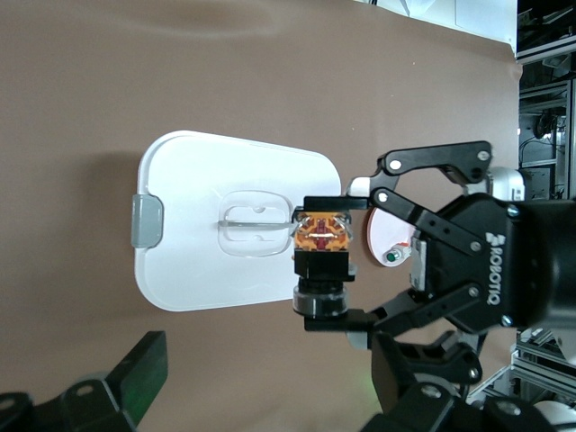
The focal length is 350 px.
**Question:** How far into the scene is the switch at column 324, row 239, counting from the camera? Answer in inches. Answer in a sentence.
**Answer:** The switch at column 324, row 239 appears at a camera distance of 8.2 in.

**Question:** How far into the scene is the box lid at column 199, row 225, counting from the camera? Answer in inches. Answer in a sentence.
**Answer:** The box lid at column 199, row 225 appears at a camera distance of 18.3 in.

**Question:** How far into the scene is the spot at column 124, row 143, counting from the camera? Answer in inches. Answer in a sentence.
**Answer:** The spot at column 124, row 143 appears at a camera distance of 21.5 in.

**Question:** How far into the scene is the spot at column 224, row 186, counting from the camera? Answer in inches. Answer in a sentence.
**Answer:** The spot at column 224, row 186 appears at a camera distance of 19.0 in.

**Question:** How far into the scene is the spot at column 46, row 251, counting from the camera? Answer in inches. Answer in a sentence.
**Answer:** The spot at column 46, row 251 appears at a camera distance of 19.6 in.

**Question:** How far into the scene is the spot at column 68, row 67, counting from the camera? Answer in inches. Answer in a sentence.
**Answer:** The spot at column 68, row 67 appears at a camera distance of 19.6 in.

